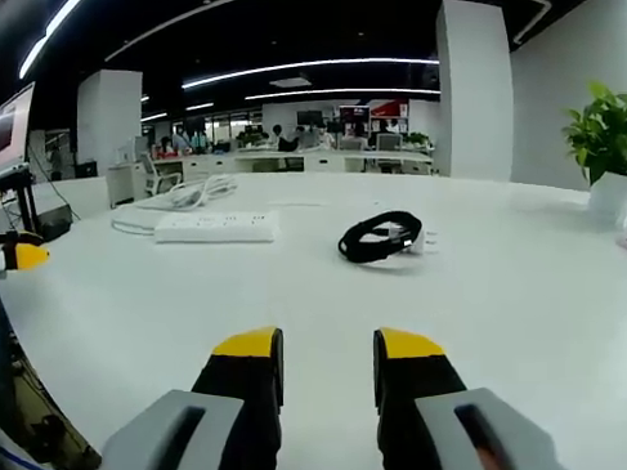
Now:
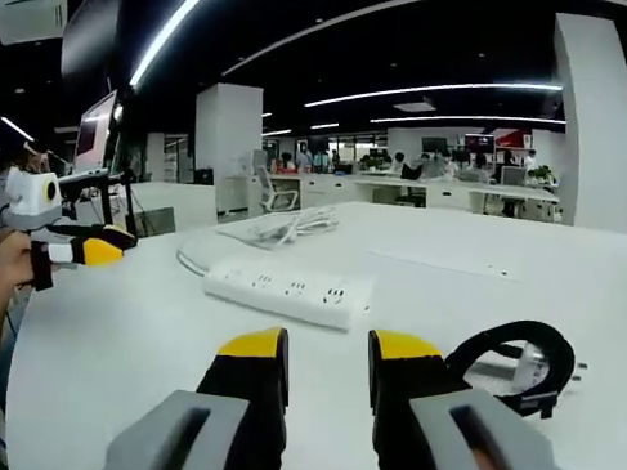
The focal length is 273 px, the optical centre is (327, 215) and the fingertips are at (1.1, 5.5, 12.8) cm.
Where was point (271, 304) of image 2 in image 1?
[216, 235]
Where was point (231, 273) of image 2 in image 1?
[176, 222]
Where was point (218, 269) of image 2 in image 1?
[163, 223]
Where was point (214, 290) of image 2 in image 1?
[165, 237]
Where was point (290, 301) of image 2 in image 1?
[230, 229]
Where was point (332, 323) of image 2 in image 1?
[263, 238]
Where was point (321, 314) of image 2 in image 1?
[255, 232]
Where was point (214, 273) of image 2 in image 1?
[161, 226]
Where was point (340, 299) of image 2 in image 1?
[264, 221]
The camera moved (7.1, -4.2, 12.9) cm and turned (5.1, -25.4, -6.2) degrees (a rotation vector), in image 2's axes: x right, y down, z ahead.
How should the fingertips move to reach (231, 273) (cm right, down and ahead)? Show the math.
Match in image 1: (176, 222)
Lens distortion: too large to triangulate
Estimated depth ~ 33.2 cm
Right of the camera ~ -12.5 cm
Down from the camera ~ 7.5 cm
From the fingertips = (right, down, depth) - fingertips = (-12.5, 7.5, 33.2) - (1.1, 5.5, 12.8) = (-13.6, 2.0, 20.4) cm
Between the fingers? no
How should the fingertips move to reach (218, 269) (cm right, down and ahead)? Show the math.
Match in image 1: (163, 223)
Lens distortion: too large to triangulate
Estimated depth ~ 34.3 cm
Right of the camera ~ -14.8 cm
Down from the camera ~ 7.3 cm
From the fingertips = (right, down, depth) - fingertips = (-14.8, 7.3, 34.3) - (1.1, 5.5, 12.8) = (-15.9, 1.8, 21.5) cm
Between the fingers? no
